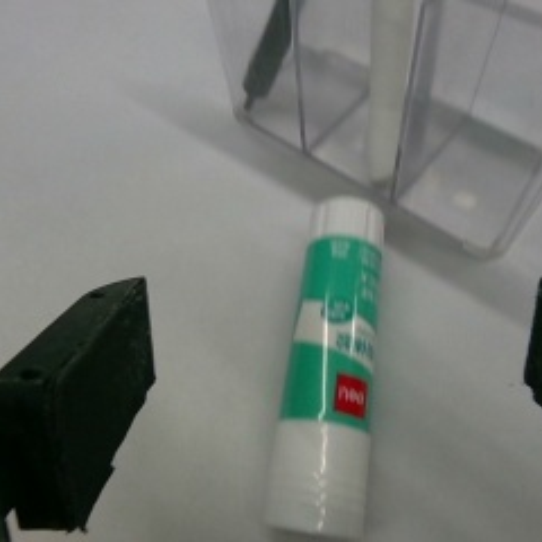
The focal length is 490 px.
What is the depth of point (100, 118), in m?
0.22
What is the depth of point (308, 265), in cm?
15.3
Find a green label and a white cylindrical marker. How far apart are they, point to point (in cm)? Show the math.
Green label: pixel (333, 335), depth ≈ 13.5 cm
White cylindrical marker: pixel (321, 446), depth ≈ 12.2 cm
Gap in the image plane ≈ 2.6 cm
Depth gap = 13.5 - 12.2 = 1.3 cm
Straight-line distance = sqrt(gap in the image plane^2 + depth gap^2) = sqrt(2.6^2 + 1.3^2) = 2.9 cm
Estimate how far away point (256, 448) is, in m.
0.15
